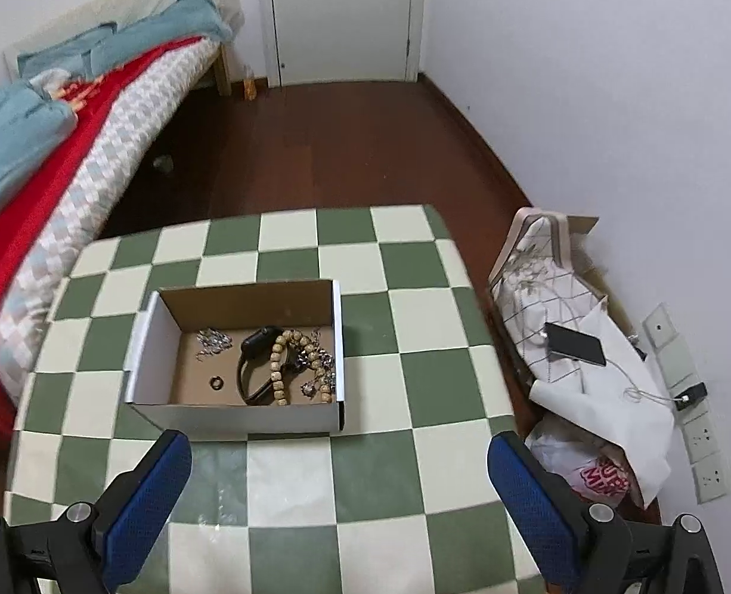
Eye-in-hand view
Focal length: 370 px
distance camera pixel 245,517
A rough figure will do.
0.26 m
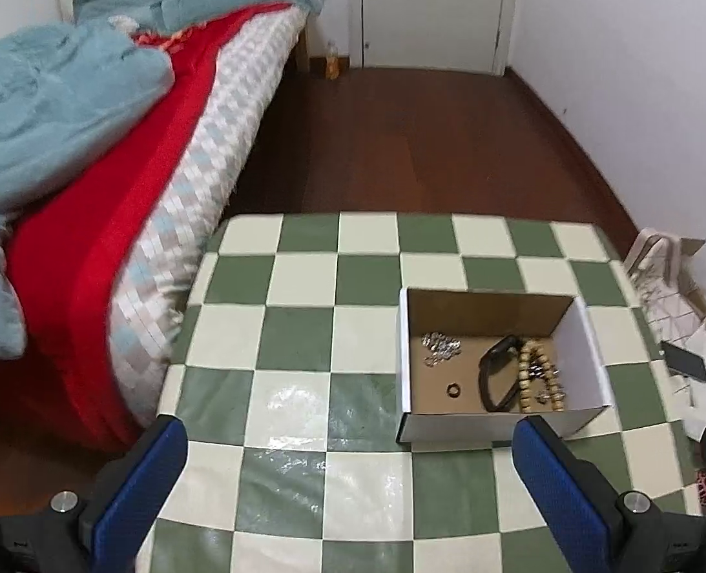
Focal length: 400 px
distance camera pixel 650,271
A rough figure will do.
0.73 m
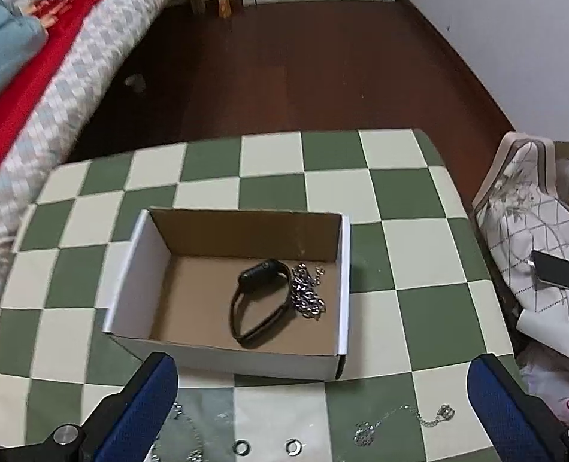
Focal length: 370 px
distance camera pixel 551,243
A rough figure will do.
0.64 m
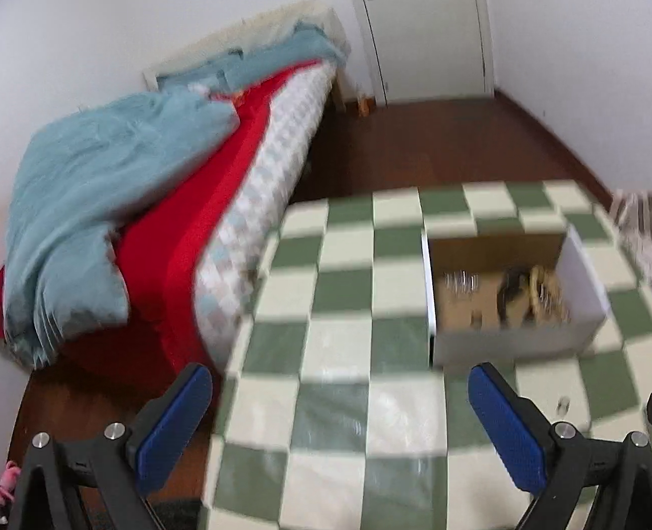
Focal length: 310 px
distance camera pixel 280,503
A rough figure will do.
0.23 m
